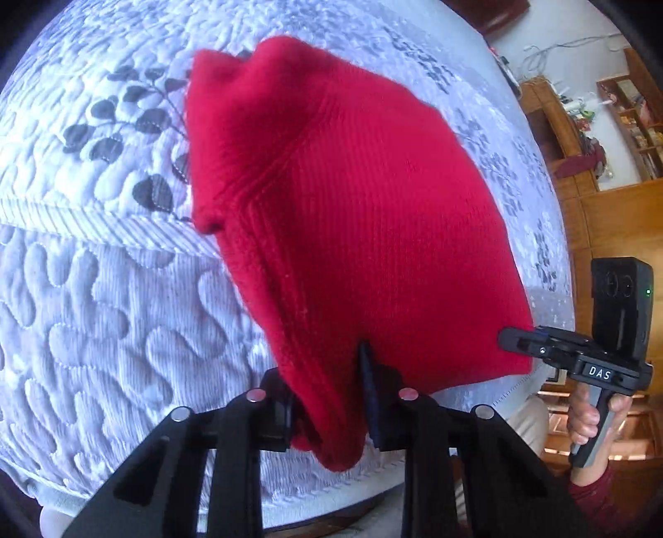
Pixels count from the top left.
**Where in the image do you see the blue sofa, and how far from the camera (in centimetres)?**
I can't tell, because I don't see any blue sofa.

**What's the camera's distance to the point at (220,317), in centimetres? Round it.**
Close to 11 centimeters.

**Please report the distance between the lens and the red ribbed knit garment at (352,215). Measure in centimetres. Round it.**
13 centimeters.

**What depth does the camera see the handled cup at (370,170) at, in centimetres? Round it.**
I can't find the handled cup in this picture.

